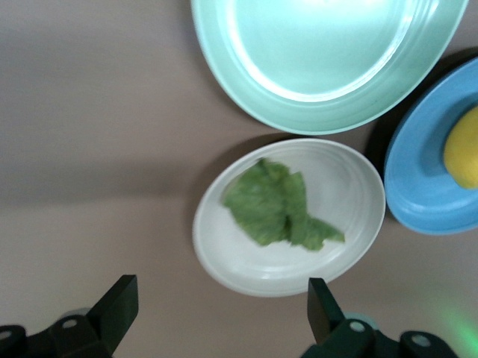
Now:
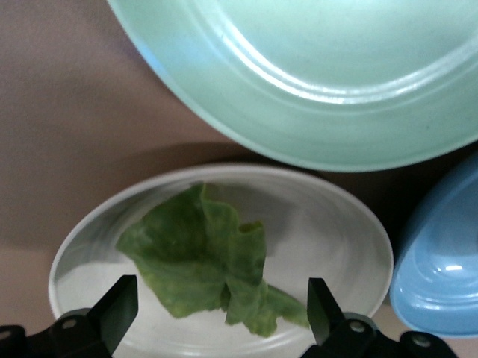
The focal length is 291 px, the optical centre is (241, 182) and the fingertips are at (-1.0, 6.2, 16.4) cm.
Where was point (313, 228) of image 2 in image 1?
[332, 174]
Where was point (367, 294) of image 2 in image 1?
[375, 213]
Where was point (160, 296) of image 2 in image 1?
[249, 232]
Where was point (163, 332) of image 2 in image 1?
[253, 259]
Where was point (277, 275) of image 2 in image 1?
[318, 209]
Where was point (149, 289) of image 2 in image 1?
[242, 230]
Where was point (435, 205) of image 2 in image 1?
[393, 144]
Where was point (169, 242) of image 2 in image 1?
[251, 194]
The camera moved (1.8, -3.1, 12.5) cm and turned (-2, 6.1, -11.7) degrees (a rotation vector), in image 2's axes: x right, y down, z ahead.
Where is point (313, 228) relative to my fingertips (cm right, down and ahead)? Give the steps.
Match in image 1: (332, 174)
Lens distortion: small
With the camera's turn undone = (332, 174) rotated by (2, -6.1, 11.7) degrees = (300, 179)
Parallax in y = 179 - 228 = -49 px
Pixels from centre = 179 - 182 = -3 px
Depth = (focal length · move down - pixels from centre · move ahead) / parallax = (291 · (-3.1) - (-3) · 12.5) / (-49) = (-902.1 - (-37.5)) / (-49) = -864.6 / (-49) = 17.6 cm
Right of the camera = (x - centre x) · depth / focal length = (313 - 241) · 17.6 / 291 = 4.4 cm
Down from the camera = (y - centre y) · depth / focal length = (228 - 182) · 17.6 / 291 = 2.8 cm
From the fingertips = (right, down, depth) - fingertips = (4.4, 2.8, 17.6) - (-1.0, 6.2, 16.4) = (5.4, -3.4, 1.2) cm
Would the fingertips close on that exact spot? no
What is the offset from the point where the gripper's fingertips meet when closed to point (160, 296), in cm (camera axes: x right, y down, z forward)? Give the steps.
Match in image 1: (249, 232)
Lens distortion: small
With the camera's turn undone = (249, 232) rotated by (2, -6.1, 11.7) degrees = (209, 219)
Parallax in y = 219 - 296 = -77 px
Pixels from centre = 219 - 182 = 37 px
Depth = (focal length · move down - pixels from centre · move ahead) / parallax = (291 · (-3.1) - 37 · 12.5) / (-77) = (-902.1 - 462.5) / (-77) = -1364.6 / (-77) = 17.7 cm
Right of the camera = (x - centre x) · depth / focal length = (160 - 241) · 17.7 / 291 = -4.9 cm
Down from the camera = (y - centre y) · depth / focal length = (296 - 182) · 17.7 / 291 = 6.9 cm
From the fingertips = (right, down, depth) - fingertips = (-4.9, 6.9, 17.7) - (-1.0, 6.2, 16.4) = (-3.9, 0.7, 1.3) cm
Would the fingertips close on that exact spot? maybe
